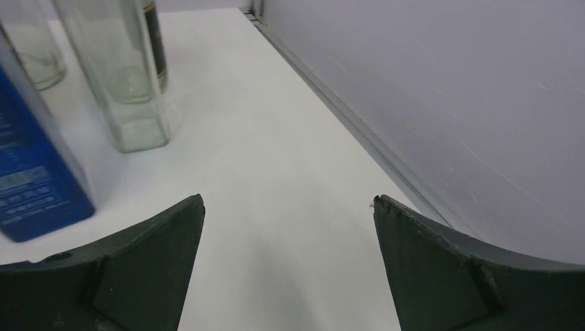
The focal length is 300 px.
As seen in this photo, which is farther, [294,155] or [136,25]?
[294,155]

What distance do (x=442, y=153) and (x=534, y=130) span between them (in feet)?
0.34

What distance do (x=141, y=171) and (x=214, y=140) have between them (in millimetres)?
83

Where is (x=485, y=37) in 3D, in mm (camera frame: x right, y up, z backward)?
(191, 127, -291)

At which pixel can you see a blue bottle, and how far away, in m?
[30, 173], 0.194 m

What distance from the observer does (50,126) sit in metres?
0.21

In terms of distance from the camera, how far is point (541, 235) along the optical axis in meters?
0.31

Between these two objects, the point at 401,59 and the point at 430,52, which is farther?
the point at 401,59

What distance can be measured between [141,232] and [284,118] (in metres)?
0.30

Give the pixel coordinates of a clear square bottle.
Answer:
[131, 83]

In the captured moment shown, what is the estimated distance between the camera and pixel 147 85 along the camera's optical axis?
0.27 m

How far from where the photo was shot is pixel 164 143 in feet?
1.04

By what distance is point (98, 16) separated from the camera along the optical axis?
22.2 cm

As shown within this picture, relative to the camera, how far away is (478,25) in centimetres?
29.2

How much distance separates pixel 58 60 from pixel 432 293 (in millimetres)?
458

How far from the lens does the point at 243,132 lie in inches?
13.99

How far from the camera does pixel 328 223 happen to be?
29.1 centimetres

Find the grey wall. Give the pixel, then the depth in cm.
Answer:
(448, 89), 34.1 cm

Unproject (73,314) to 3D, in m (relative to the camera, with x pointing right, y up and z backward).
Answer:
(-0.045, -0.031, -0.062)

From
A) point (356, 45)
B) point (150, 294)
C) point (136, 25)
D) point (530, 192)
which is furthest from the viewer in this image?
point (356, 45)
